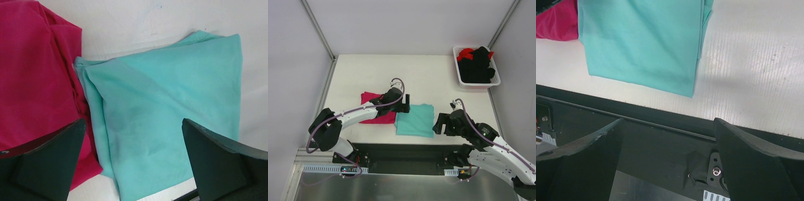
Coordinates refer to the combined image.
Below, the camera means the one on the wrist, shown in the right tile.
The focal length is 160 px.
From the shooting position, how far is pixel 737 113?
256 mm

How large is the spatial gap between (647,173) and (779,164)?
0.326m

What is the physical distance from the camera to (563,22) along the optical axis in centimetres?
30.9

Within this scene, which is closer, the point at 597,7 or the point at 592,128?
the point at 597,7

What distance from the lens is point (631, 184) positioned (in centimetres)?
37.5

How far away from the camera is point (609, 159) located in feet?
0.369

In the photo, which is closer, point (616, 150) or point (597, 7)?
point (616, 150)

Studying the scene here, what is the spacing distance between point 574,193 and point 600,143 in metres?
0.030

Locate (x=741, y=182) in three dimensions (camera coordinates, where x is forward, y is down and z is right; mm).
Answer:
(94, 46, 41)

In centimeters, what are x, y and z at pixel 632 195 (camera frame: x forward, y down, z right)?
(38.2, 21.8, -8.8)

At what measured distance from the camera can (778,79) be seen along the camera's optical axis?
0.225 m

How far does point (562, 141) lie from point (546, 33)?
268 mm

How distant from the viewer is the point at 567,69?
37.1cm

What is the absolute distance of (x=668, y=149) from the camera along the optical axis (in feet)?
1.035

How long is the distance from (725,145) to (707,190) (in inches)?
8.86

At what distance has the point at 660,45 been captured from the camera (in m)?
0.256

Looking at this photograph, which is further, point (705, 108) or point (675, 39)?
point (705, 108)
